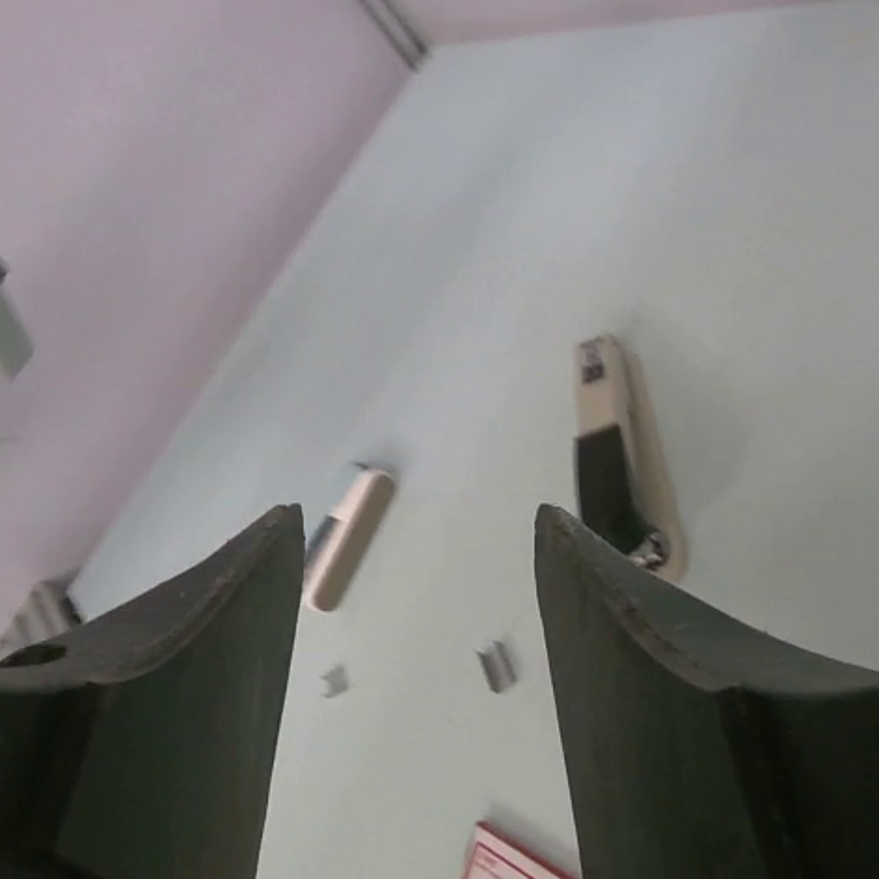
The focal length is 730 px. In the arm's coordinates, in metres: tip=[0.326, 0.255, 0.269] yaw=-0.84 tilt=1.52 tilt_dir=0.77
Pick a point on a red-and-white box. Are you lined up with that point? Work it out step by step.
Red-and-white box: pixel (486, 850)
Going straight down, the gripper lands at: (754, 749)
Error right in the picture ~ -0.135 m
Error up in the picture ~ -0.031 m
Picture right, in the arm's axes = (cos(yaw), sin(yaw)) = (cos(-0.84), sin(-0.84)) = (0.667, -0.745)
Picture up, in the arm's axes = (-sin(yaw), cos(yaw)) = (0.745, 0.667)
Move = error right * picture right + error up * picture up = -0.135 * (0.667, -0.745) + (-0.031) * (0.745, 0.667) = (-0.113, 0.080) m
Target = tip + move = (0.326, 0.255) + (-0.113, 0.080) = (0.213, 0.335) m
Distance to move = sqrt((-0.113)**2 + 0.080**2) = 0.138 m
Lined up (within 0.02 m)? 0.138 >= 0.02, so no
